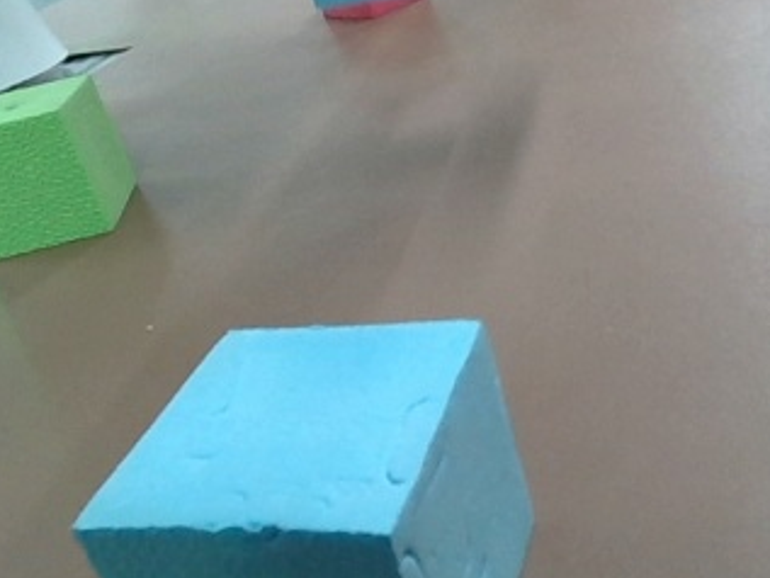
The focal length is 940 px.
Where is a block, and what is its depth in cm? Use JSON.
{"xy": [324, 506], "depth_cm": 15.2}
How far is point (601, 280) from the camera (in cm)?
31.4
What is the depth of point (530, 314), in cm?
30.4
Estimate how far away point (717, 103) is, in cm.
42.7
